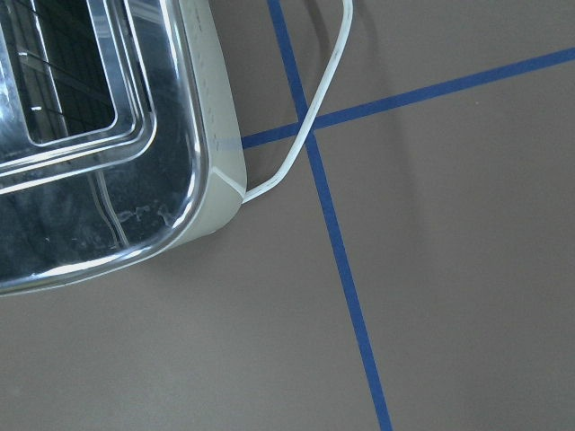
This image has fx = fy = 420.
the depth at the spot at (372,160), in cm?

35.1 centimetres from the camera.

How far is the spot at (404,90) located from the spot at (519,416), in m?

Around 0.298 metres.

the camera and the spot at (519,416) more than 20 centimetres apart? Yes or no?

Yes

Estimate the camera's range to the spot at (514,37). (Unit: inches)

Around 13.5 inches.

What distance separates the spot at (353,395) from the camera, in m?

0.362 metres from the camera.

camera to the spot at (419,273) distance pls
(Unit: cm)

Its depth is about 35.5 centimetres.

